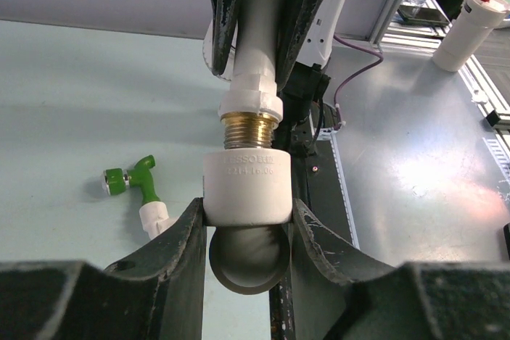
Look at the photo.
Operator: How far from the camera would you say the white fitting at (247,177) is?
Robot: The white fitting at (247,177) is at a depth of 117 millimetres.
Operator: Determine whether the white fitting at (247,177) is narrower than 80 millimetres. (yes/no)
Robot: Yes.
